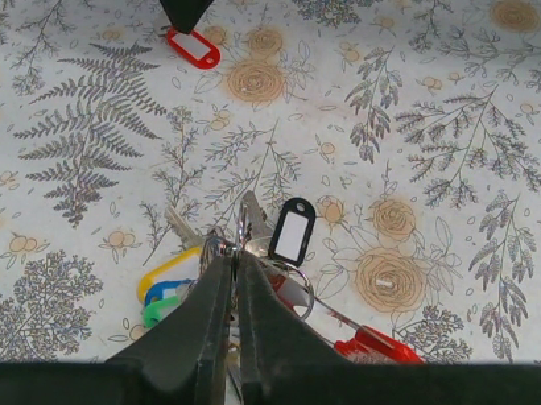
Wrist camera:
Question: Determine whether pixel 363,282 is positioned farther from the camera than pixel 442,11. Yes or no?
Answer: no

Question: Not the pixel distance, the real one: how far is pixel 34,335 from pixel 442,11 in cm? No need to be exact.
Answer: 38 cm

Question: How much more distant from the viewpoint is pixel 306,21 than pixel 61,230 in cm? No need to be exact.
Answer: 10 cm

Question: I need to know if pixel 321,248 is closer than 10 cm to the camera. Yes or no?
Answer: no

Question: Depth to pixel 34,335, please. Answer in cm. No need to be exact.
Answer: 28 cm

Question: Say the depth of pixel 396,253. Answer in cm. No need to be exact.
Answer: 31 cm

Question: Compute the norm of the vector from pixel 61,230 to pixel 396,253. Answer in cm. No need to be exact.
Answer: 20 cm

